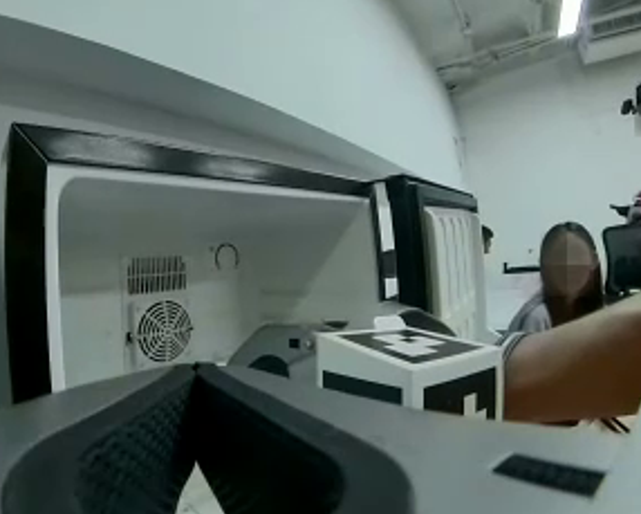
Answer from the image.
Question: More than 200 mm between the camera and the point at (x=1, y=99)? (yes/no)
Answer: yes

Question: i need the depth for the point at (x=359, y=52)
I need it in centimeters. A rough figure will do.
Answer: 130 cm

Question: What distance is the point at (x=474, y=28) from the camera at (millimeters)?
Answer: 3191 mm

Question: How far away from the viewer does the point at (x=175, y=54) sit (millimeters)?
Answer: 458 mm

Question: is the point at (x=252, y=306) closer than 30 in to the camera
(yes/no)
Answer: yes

